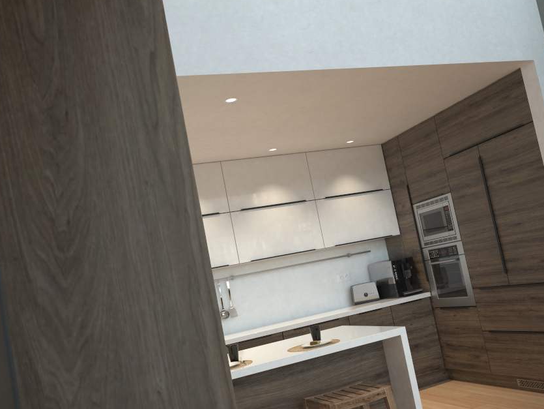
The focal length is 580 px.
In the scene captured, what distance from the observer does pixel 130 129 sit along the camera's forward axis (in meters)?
0.57

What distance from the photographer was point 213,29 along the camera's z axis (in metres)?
3.20

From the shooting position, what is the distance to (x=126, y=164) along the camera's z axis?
563mm

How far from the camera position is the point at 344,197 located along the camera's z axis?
5.66m

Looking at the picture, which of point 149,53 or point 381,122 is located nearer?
point 149,53

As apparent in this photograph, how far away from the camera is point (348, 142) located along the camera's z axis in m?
5.53

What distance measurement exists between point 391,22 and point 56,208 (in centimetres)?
343

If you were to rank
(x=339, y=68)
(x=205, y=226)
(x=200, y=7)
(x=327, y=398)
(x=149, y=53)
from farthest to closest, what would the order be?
(x=205, y=226) → (x=339, y=68) → (x=200, y=7) → (x=327, y=398) → (x=149, y=53)

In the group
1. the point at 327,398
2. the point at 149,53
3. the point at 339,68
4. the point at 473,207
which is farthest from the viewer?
the point at 473,207

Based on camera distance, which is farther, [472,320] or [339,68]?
[472,320]

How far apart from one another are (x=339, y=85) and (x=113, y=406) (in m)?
3.41

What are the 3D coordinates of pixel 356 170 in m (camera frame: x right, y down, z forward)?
(0.85, -0.34, 5.76)

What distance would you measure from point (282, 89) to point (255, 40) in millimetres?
420

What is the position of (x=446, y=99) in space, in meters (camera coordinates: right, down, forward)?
(1.40, -0.84, 4.62)

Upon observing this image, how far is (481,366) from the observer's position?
4.90 m

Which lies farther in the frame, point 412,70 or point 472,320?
point 472,320

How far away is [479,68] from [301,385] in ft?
7.98

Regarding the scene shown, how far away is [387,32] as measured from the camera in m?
3.60

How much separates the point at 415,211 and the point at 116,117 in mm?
5171

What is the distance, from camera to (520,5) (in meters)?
4.05

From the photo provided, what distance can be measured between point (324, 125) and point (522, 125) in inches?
59.0

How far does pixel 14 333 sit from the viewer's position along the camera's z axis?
50 centimetres

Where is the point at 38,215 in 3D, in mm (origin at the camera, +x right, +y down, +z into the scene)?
(-210, 10, 528)
